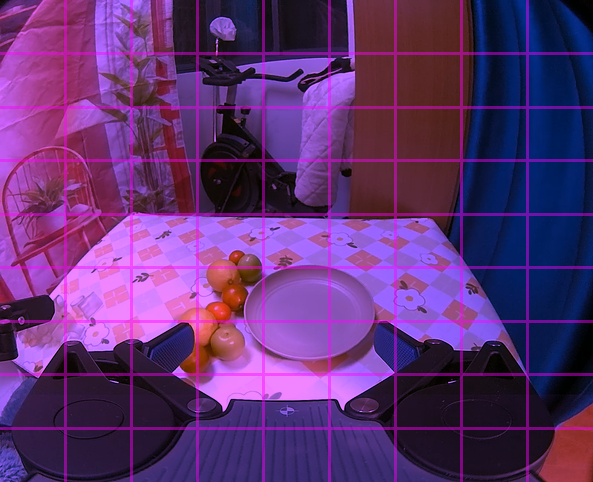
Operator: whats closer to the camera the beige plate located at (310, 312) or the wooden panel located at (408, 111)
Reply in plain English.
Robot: When the beige plate located at (310, 312) and the wooden panel located at (408, 111) are compared by distance to the camera, the closer is the beige plate.
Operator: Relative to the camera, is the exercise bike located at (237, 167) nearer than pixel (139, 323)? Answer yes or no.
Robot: No
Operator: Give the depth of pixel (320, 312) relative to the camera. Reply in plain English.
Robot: Relative to the camera, pixel (320, 312) sits at a depth of 0.426 m.
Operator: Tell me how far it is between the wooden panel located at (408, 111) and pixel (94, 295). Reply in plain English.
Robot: The distance from the wooden panel located at (408, 111) to pixel (94, 295) is 0.818 m.
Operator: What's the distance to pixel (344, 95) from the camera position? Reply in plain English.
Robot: The camera sees pixel (344, 95) at a depth of 0.776 m.
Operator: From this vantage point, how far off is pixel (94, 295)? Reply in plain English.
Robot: The range from the camera to pixel (94, 295) is 0.439 m.
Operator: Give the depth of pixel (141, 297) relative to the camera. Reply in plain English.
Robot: The depth of pixel (141, 297) is 0.471 m.
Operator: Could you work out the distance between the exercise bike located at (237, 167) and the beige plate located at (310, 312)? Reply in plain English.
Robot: Measured in 3D, the distance from the exercise bike located at (237, 167) to the beige plate located at (310, 312) is 1.147 m.
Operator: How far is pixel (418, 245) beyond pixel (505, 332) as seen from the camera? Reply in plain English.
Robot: The depth gap between pixel (505, 332) and the farther pixel (418, 245) is 0.220 m.
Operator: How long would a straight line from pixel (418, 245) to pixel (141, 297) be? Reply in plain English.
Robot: The distance of pixel (418, 245) from pixel (141, 297) is about 0.589 m.
